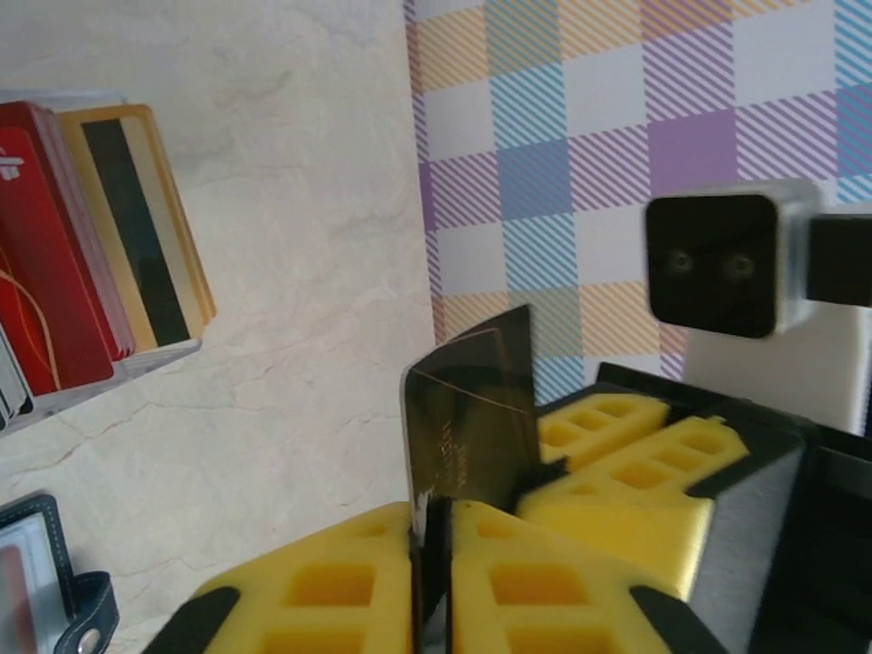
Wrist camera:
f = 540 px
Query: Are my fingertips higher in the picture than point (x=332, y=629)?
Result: Yes.
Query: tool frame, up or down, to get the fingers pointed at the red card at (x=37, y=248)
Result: Up.
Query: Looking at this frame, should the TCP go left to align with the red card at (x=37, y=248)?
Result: Yes.
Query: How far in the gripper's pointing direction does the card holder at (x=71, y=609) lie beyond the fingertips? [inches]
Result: Around 3.2 in.
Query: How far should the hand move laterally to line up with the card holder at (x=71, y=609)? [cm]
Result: Left: 15.1 cm.
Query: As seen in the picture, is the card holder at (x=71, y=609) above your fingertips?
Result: No.
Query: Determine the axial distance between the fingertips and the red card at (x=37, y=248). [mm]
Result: Around 97 mm.
